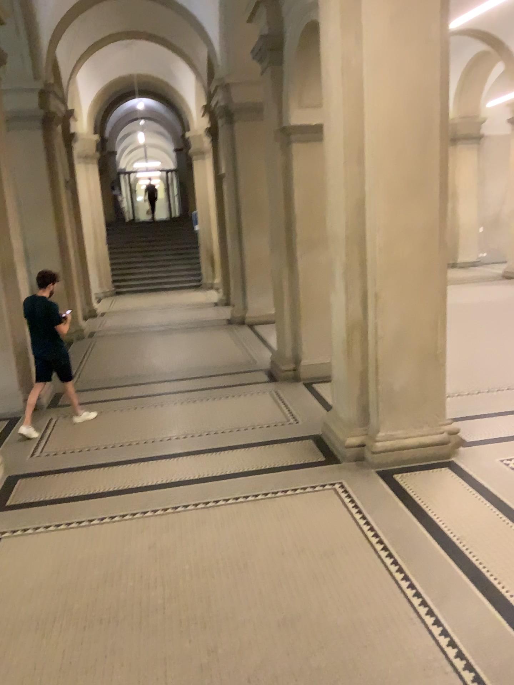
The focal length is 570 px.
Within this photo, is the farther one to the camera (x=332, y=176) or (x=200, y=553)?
(x=332, y=176)

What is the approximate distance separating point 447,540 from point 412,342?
5.58 feet

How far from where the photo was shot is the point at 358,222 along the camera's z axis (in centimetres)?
466

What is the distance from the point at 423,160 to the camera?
4.53 meters

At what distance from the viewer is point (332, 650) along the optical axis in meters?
2.91

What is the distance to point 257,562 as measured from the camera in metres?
3.69

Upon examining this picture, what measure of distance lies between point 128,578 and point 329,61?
4184 millimetres

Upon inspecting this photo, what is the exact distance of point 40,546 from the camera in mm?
4031

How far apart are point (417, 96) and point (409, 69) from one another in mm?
204

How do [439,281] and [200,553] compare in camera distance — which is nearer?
[200,553]

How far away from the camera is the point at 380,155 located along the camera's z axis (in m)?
4.47

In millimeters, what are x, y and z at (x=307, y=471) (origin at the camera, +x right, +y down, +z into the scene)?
(432, 1133, 4930)

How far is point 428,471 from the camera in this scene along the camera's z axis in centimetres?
479

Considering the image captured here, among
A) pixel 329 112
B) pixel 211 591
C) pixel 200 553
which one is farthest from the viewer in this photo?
pixel 329 112

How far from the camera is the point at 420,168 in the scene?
179 inches

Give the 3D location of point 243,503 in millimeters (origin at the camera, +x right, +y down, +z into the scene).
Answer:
(-113, 1271, 4438)

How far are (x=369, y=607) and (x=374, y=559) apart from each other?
1.50 ft

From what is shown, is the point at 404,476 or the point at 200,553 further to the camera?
the point at 404,476

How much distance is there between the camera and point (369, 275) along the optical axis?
4656 millimetres

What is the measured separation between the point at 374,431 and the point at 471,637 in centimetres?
216

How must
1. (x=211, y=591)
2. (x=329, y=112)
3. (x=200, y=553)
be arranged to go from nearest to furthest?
1. (x=211, y=591)
2. (x=200, y=553)
3. (x=329, y=112)

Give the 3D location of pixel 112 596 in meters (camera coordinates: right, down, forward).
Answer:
(-0.88, 1.55, 3.44)

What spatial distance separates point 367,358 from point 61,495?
2791 millimetres
